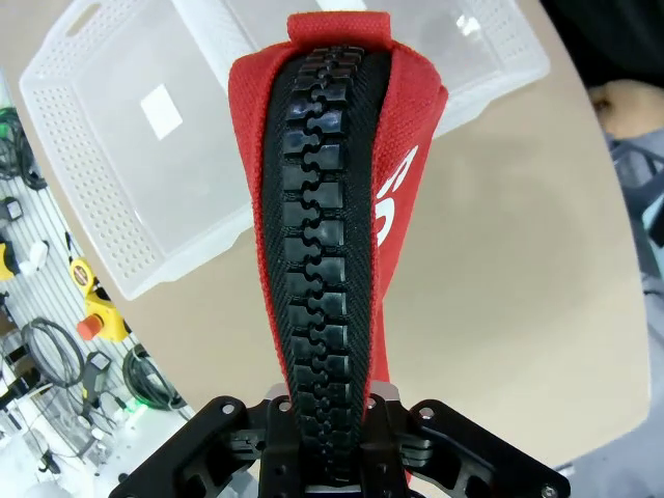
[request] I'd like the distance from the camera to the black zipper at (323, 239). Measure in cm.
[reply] I'd say 7.2 centimeters.
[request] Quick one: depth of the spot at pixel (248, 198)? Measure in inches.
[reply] It's about 14.2 inches away.
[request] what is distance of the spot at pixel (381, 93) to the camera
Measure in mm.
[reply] It's about 76 millimeters away.
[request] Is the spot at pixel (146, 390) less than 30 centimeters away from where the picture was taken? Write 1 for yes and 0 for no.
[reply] 0
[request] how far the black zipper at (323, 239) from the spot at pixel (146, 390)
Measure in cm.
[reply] approx 72.4 centimeters
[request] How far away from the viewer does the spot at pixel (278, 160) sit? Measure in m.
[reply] Its depth is about 0.070 meters.
